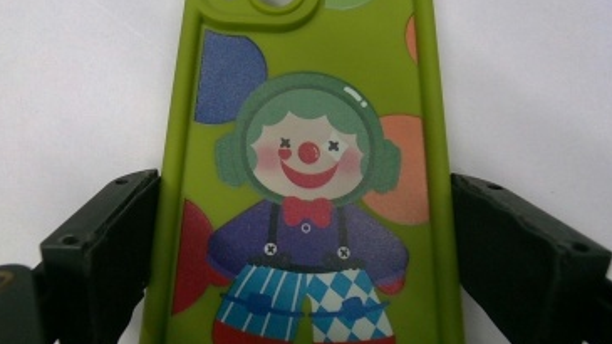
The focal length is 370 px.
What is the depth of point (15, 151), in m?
0.104
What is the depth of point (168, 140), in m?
0.086
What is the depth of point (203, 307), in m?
0.077
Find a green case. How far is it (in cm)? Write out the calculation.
Pixel: (306, 269)
Edge pixels: (164, 162), (446, 164)
Apparent size = √((446 - 164)² + (164 - 162)²) = 282 px
Actual size ≈ 6.5 cm
Distance from the camera = focal length × actual size / apparent size = 370 × 6.5 / 282 = 8.5 cm
